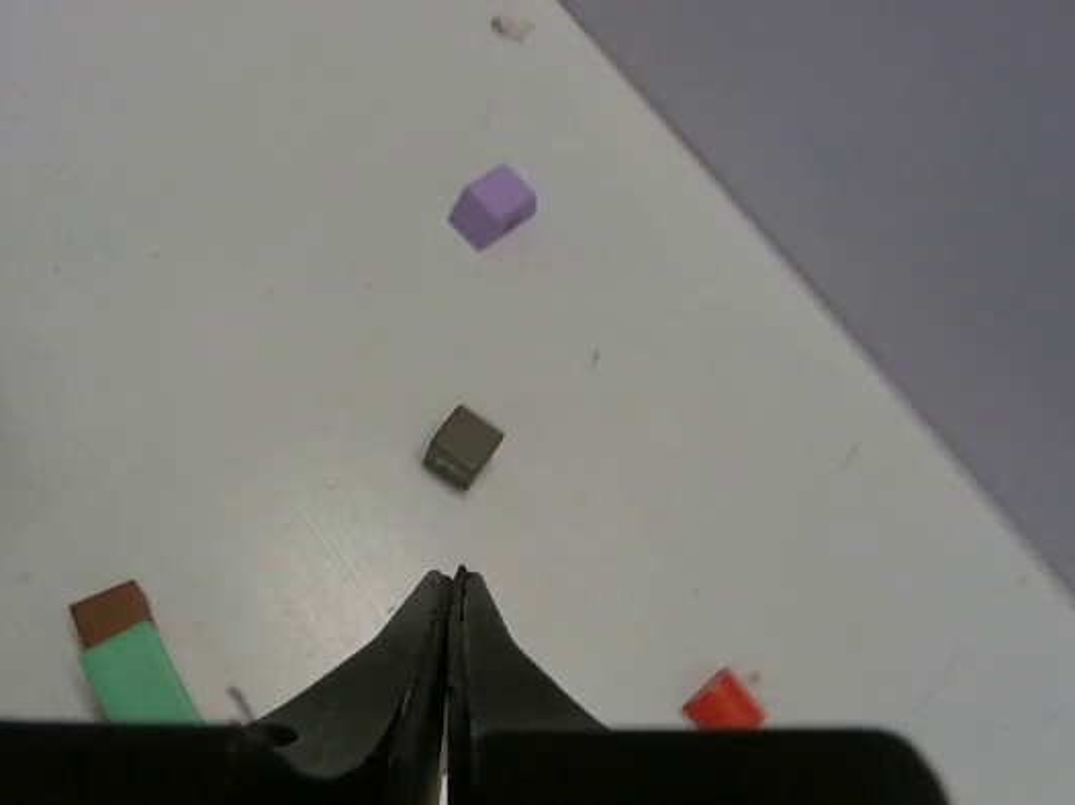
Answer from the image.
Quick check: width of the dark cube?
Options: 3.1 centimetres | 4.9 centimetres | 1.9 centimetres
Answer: 3.1 centimetres
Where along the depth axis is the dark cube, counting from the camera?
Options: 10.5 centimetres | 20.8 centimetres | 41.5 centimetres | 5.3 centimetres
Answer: 41.5 centimetres
